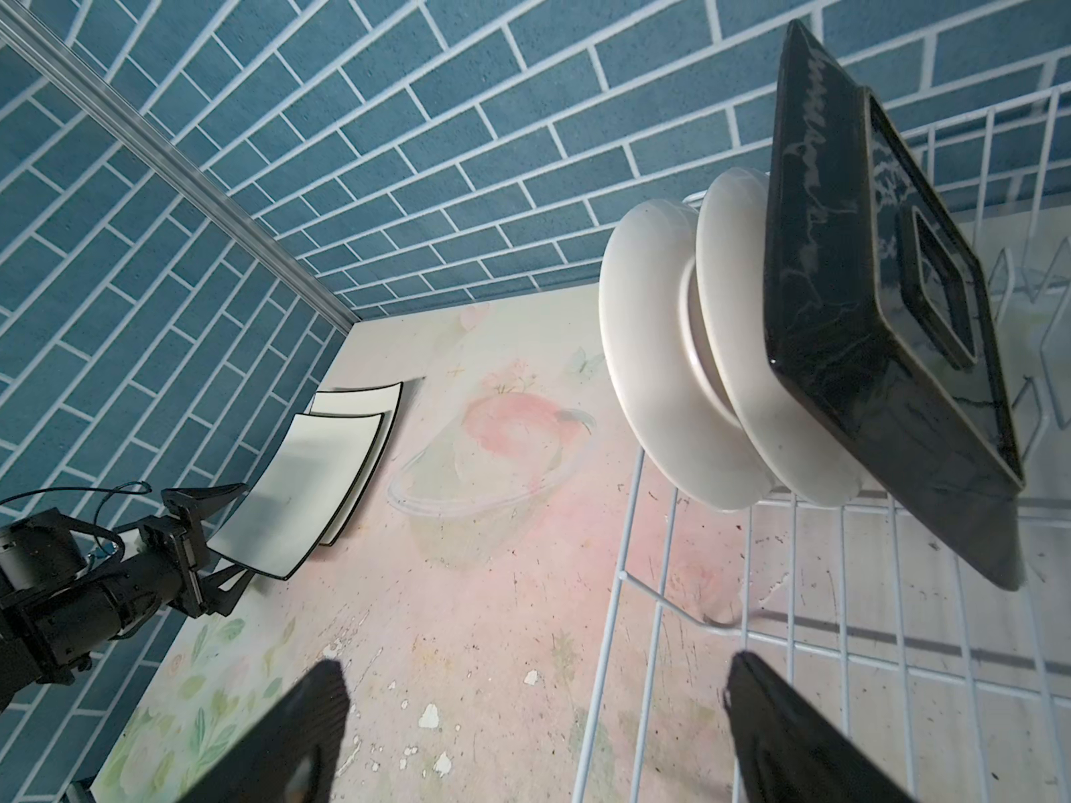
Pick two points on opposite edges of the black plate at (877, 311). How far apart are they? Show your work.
Actual span ~ 21.0 cm
Edge pixels: (822, 46), (916, 516)
Span in pixels = sqrt((916 - 822)**2 + (516 - 46)**2) = 479 px
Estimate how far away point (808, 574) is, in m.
0.297
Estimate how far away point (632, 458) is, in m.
0.408
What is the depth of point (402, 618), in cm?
45.2
